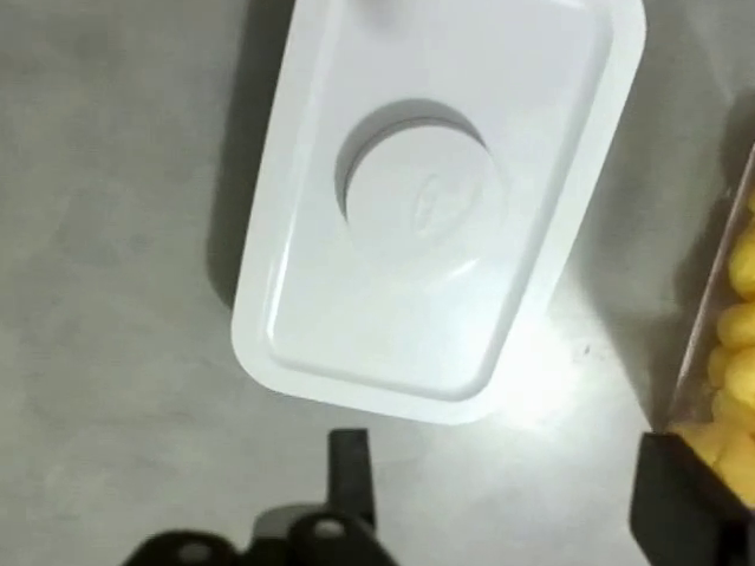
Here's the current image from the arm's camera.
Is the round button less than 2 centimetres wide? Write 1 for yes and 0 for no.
0
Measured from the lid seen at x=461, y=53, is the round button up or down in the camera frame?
down
